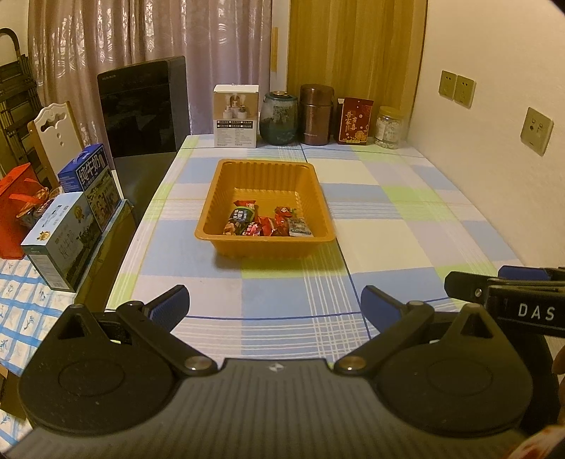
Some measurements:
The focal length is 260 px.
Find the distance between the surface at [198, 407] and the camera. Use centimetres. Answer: 4.4
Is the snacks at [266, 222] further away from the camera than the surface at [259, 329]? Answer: Yes.
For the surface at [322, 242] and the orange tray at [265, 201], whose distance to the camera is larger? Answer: orange tray at [265, 201]
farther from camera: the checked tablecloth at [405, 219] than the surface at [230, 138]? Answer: No.
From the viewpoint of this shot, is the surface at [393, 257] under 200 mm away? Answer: No.
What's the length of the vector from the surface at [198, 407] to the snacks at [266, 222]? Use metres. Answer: 0.430
